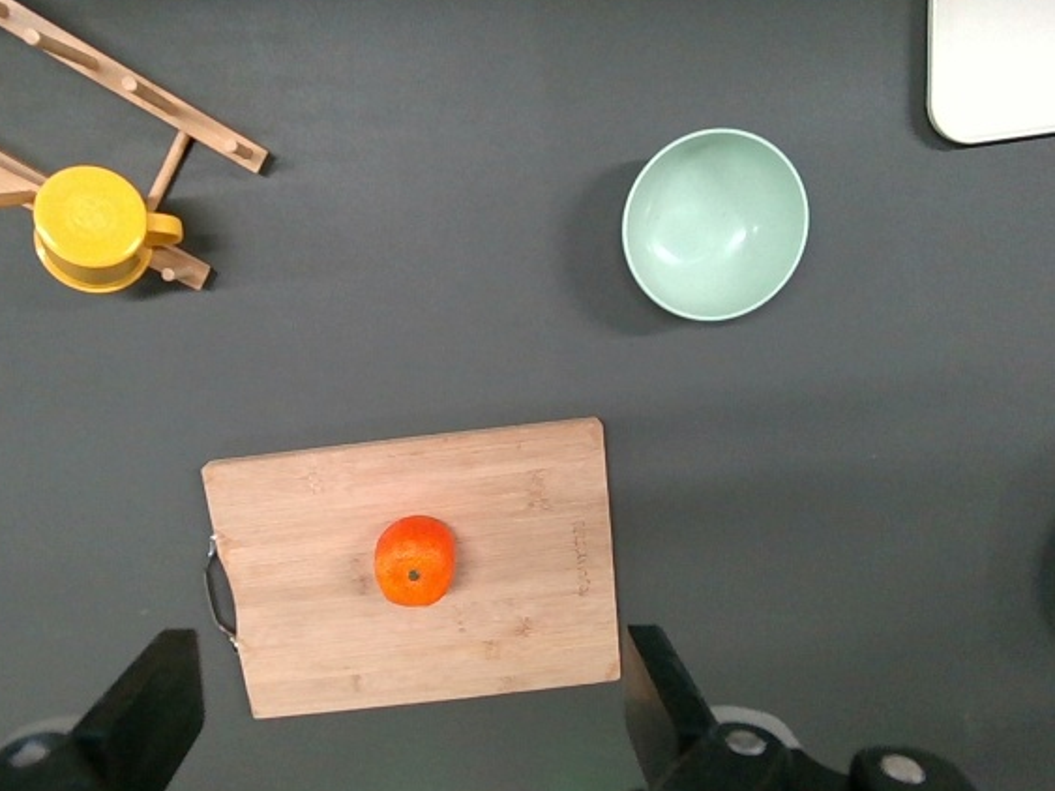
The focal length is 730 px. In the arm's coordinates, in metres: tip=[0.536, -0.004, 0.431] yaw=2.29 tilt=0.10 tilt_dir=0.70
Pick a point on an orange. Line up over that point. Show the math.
Orange: at (415, 550)
Going straight down, the gripper lands at: (449, 377)
Offset right in the image ≈ -0.027 m
Offset up in the image ≈ -0.124 m
Image right, in the arm's axes = (cos(yaw), sin(yaw)) = (cos(2.29), sin(2.29)) = (-0.659, 0.752)
Image up, in the arm's axes = (-sin(yaw), cos(yaw)) = (-0.752, -0.659)
Move = offset right × image right + offset up × image up = -0.027 × (-0.659, 0.752) + (-0.124) × (-0.752, -0.659) = (0.111, 0.061) m
Goal = tip + move = (0.536, -0.004) + (0.111, 0.061) = (0.647, 0.057) m
Length of the move = √(0.111² + 0.061²) = 0.127 m
Lined up before moving (within 0.02 m)? 0.127 ≥ 0.02, so no
